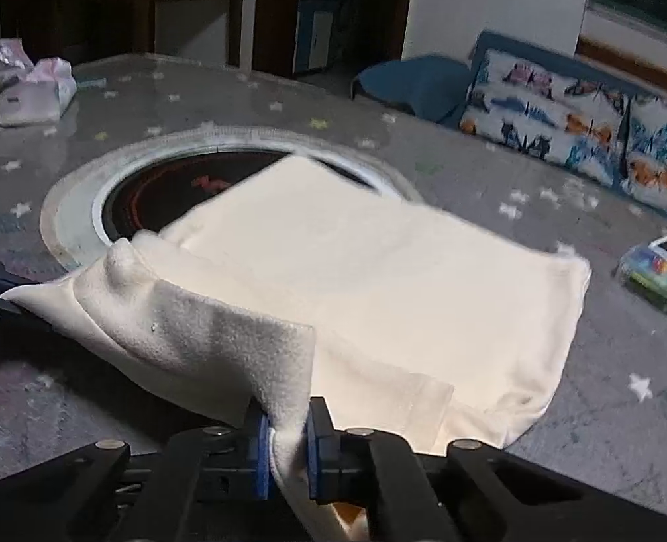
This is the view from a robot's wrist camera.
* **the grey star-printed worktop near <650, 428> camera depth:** 9 inches
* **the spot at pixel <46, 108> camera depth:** 20 inches
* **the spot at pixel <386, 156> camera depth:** 20 inches
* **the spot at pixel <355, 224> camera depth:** 15 inches
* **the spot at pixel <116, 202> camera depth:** 15 inches
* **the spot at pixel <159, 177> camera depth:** 17 inches
